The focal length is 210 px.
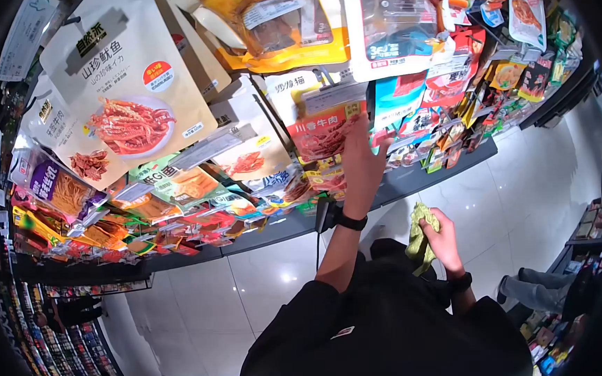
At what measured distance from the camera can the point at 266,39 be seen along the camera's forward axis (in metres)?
0.213

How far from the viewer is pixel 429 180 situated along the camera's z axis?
139.6cm

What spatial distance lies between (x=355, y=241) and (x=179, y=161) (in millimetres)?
356

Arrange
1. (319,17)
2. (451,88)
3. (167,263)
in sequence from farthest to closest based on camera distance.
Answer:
1. (167,263)
2. (451,88)
3. (319,17)

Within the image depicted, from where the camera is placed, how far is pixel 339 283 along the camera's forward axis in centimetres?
41.6

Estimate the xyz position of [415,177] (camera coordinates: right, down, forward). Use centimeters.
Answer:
(81.2, -7.1, 136.7)

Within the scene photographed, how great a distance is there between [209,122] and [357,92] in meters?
0.189

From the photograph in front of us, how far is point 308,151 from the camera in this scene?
462mm

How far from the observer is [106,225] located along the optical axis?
53.8 cm

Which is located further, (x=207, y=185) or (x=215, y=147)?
(x=207, y=185)

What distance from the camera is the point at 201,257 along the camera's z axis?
5.127 ft

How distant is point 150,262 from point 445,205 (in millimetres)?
2815

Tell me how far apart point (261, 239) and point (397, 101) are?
4.310 feet

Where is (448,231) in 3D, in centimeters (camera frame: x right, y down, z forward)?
(32.1, 9.5, 37.6)

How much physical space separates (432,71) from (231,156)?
1.311ft

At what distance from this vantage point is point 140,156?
0.763 feet

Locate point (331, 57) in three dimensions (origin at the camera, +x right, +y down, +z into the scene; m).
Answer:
(0.039, -0.162, 0.229)

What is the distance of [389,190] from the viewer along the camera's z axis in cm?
139.2

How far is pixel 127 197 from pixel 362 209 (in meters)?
0.437

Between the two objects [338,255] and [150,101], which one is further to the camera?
[338,255]

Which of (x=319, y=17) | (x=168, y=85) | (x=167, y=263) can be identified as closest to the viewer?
(x=168, y=85)

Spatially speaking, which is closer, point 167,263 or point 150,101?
point 150,101

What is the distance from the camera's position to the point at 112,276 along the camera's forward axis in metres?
1.349
